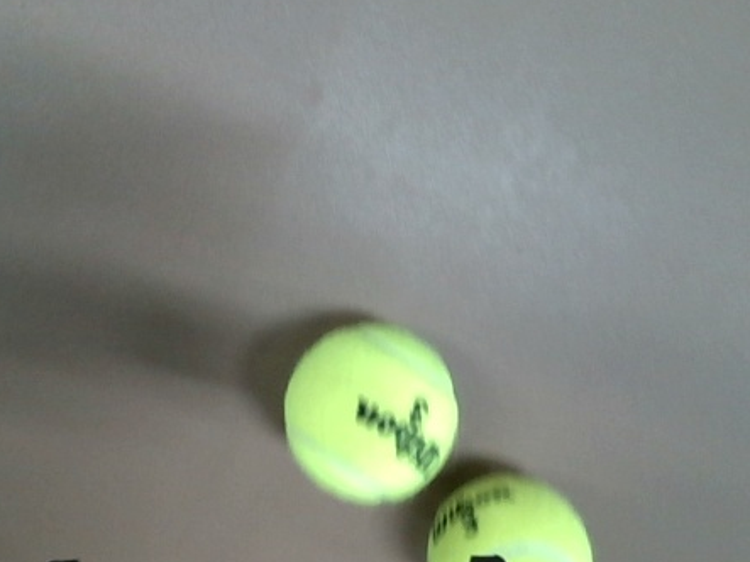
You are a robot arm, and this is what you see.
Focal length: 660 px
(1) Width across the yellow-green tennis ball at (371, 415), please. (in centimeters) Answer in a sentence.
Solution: The yellow-green tennis ball at (371, 415) measures 6.3 centimeters across.
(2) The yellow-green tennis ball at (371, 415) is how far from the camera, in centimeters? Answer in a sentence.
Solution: The yellow-green tennis ball at (371, 415) has a depth from the camera of 22.7 centimeters.
